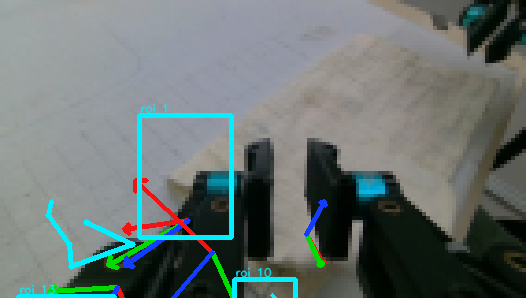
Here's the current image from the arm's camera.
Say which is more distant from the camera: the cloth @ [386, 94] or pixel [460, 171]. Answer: the cloth @ [386, 94]
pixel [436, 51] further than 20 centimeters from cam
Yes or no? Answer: yes
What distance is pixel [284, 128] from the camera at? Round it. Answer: 23 centimeters
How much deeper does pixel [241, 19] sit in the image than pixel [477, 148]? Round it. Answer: 9 centimeters
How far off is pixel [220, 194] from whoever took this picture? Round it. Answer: 7 centimeters
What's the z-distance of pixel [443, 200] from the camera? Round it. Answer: 20 centimeters
